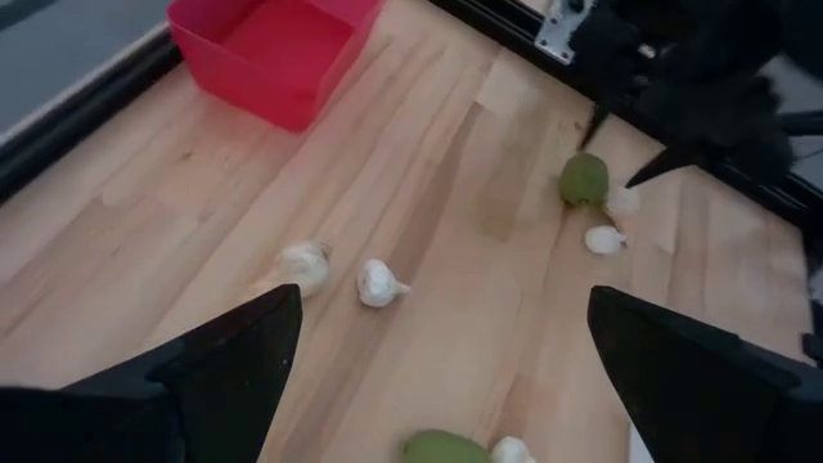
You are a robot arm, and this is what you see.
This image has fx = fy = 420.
Prompt: If you were aiming the camera, would you swing it right or left to put the green fruit located at (584,178) dead centre? Answer in JSON.
Response: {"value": "right"}

Prompt: If sunlight bounced off a mirror at the garlic bulb located at (378,284) and landed on the green fruit located at (584,178), which way in the frame would the reflected light travel, left or right? Answer in JSON.
Response: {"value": "right"}

